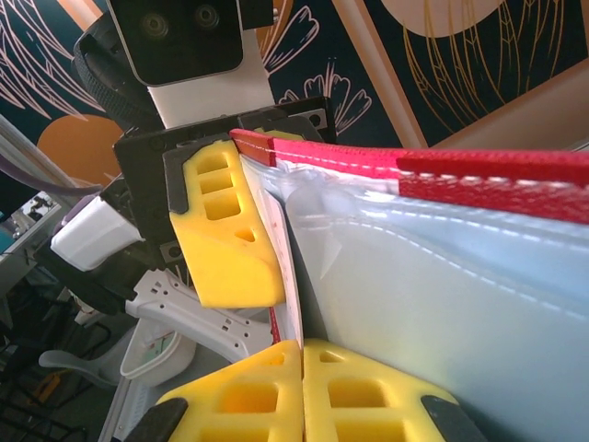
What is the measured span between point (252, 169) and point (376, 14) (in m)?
0.591

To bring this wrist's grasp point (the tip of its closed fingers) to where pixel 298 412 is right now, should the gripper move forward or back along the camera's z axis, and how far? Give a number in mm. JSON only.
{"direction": "back", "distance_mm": 34}

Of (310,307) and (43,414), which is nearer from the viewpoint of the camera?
(310,307)

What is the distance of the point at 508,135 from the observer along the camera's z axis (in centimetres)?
69.9

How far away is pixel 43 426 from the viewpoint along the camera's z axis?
2481mm

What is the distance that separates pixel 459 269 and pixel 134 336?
0.973 m

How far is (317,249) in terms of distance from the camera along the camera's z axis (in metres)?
0.072

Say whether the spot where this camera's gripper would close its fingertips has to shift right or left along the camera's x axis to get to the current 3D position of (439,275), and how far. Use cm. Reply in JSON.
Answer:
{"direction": "right", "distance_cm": 1.8}

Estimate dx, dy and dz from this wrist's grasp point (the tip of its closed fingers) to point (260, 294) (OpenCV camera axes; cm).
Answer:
(-1.1, -1.5, 0.8)

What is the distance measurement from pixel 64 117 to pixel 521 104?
822 millimetres

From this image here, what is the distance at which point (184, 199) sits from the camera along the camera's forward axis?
0.368ft

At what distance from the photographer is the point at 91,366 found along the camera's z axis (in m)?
1.404

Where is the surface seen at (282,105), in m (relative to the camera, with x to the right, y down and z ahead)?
(-0.005, -0.054, 0.163)

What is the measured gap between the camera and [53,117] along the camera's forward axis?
61.8 cm

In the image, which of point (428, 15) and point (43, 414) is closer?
point (428, 15)

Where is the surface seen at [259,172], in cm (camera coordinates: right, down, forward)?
(-0.9, -1.4, 9.8)

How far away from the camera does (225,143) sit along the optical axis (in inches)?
5.21

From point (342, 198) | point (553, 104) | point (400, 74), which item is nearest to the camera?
point (342, 198)

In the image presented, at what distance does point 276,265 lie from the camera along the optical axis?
95 mm

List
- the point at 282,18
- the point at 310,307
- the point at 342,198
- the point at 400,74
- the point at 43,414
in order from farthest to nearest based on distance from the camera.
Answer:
the point at 43,414, the point at 400,74, the point at 282,18, the point at 310,307, the point at 342,198

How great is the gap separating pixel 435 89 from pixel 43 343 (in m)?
2.936

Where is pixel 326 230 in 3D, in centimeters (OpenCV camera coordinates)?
(0.6, 0.1, 6.7)

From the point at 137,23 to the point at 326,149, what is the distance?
0.324 feet

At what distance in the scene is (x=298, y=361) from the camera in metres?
0.077

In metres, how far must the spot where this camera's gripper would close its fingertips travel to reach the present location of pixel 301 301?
0.017

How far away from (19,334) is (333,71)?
298.8cm

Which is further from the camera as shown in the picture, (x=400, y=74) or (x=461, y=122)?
(x=461, y=122)
